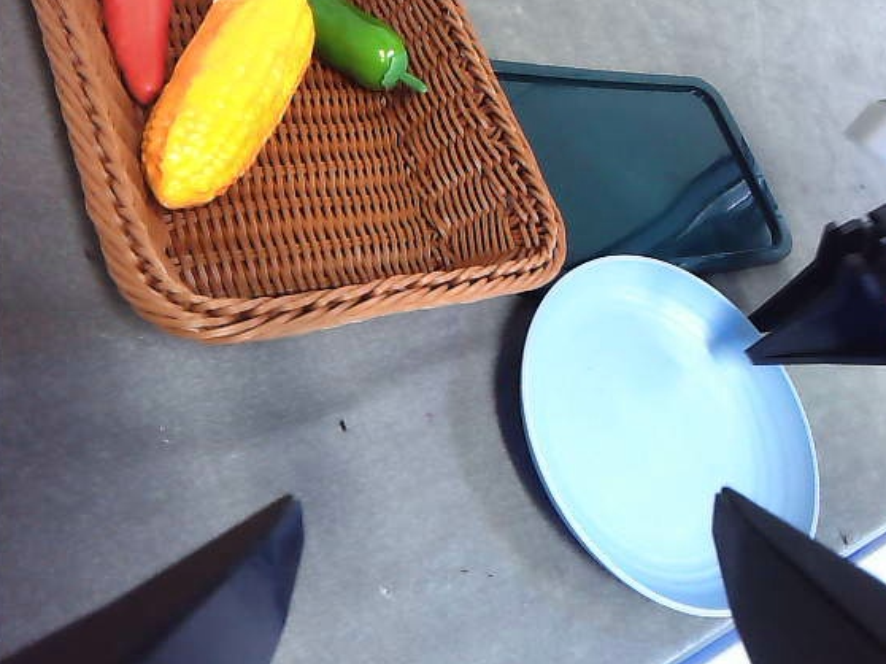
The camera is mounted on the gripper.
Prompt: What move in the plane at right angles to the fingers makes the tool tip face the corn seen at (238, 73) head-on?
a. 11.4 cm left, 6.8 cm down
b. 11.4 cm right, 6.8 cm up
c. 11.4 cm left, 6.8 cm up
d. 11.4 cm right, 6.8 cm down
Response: c.

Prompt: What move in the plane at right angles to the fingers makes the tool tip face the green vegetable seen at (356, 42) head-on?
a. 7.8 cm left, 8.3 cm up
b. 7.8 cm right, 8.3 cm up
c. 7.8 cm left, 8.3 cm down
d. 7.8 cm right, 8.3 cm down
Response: a.

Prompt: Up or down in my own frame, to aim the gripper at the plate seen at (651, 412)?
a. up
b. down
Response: b.

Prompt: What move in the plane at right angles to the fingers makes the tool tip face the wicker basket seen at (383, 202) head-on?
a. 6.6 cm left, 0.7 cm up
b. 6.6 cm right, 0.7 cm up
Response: a.

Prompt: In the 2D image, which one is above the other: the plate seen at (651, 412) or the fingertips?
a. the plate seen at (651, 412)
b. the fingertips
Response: a.

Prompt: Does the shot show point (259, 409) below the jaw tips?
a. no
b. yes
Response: a.

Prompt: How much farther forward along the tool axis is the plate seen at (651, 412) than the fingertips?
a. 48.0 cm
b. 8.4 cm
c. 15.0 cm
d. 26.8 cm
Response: d.

